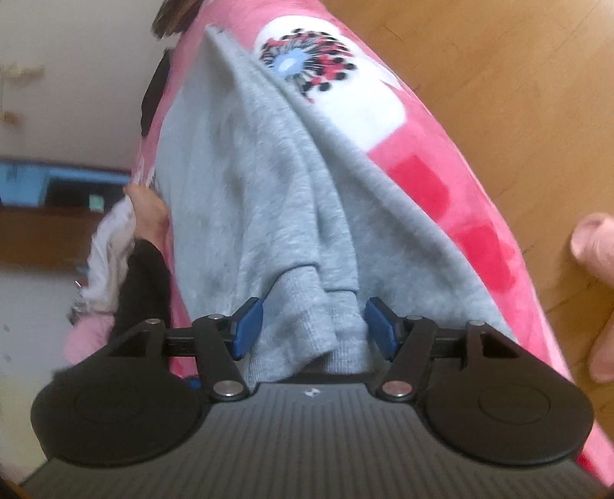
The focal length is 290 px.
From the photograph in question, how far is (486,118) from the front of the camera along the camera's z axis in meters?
0.515

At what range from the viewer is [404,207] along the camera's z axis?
121mm

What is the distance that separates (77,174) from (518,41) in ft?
9.414

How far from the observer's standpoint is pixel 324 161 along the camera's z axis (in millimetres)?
156

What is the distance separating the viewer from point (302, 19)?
268 millimetres

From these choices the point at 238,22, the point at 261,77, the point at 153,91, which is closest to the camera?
the point at 261,77

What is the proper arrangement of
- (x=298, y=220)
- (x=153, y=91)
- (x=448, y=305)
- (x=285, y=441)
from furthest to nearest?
(x=153, y=91)
(x=298, y=220)
(x=448, y=305)
(x=285, y=441)

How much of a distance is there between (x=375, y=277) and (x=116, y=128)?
7.574 ft

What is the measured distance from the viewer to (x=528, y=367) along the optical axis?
0.054 metres

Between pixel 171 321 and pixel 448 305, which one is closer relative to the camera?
pixel 448 305

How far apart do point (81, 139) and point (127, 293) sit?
6.632 ft

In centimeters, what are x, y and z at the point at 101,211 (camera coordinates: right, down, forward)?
(-218.4, -34.7, 235.0)

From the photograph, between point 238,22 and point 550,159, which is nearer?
point 238,22

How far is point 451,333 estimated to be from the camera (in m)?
0.082

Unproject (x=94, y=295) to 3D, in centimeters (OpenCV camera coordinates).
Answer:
(-70.4, 16.3, 71.6)

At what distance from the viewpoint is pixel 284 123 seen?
0.163m

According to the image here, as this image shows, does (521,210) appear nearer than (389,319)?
No

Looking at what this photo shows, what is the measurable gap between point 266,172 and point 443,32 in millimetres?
782

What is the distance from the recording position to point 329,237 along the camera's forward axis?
142mm

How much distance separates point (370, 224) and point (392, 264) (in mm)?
23

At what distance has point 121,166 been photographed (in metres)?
1.956

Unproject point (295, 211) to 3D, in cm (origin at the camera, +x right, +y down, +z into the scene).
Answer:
(-0.9, -1.7, 14.4)

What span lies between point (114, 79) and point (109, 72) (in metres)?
0.071
